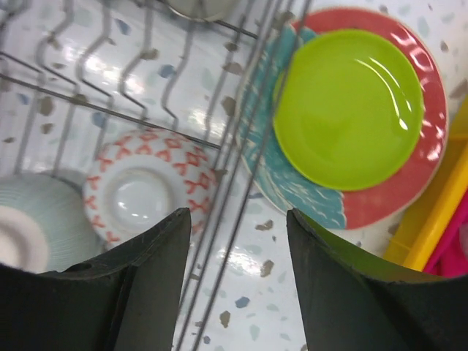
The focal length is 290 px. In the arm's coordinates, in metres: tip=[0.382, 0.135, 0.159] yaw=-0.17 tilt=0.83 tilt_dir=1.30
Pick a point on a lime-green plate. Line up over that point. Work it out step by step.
Lime-green plate: at (348, 118)
Spot straight below the gripper: (223, 189)
Error right in the image ≈ 0.126 m
Error up in the image ≈ 0.072 m
Image right, in the arm's axes = (cos(yaw), sin(yaw)) = (cos(-0.17), sin(-0.17)) = (0.986, -0.169)
Image up, in the arm's axes = (-sin(yaw), cos(yaw)) = (0.169, 0.986)
Move = error right × image right + error up × image up = 0.126 × (0.986, -0.169) + 0.072 × (0.169, 0.986) = (0.136, 0.050) m
New position = tip + move = (0.382, 0.135) + (0.136, 0.050) = (0.518, 0.185) m
Length of the move = √(0.136² + 0.050²) = 0.145 m
Already lined up (within 0.02 m)? 0.145 ≥ 0.02, so no
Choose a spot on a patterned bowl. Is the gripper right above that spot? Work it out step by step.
Patterned bowl: at (150, 173)
Spot straight below the gripper: (223, 189)
Error right in the image ≈ -0.058 m
Error up in the image ≈ 0.019 m
Image right, in the arm's axes = (cos(yaw), sin(yaw)) = (cos(-0.17), sin(-0.17)) = (0.986, -0.169)
Image up, in the arm's axes = (-sin(yaw), cos(yaw)) = (0.169, 0.986)
Move = error right × image right + error up × image up = -0.058 × (0.986, -0.169) + 0.019 × (0.169, 0.986) = (-0.054, 0.029) m
New position = tip + move = (0.382, 0.135) + (-0.054, 0.029) = (0.328, 0.164) m
Length of the move = √((-0.054)² + 0.029²) = 0.061 m
Lined up (within 0.02 m)? 0.061 ≥ 0.02, so no
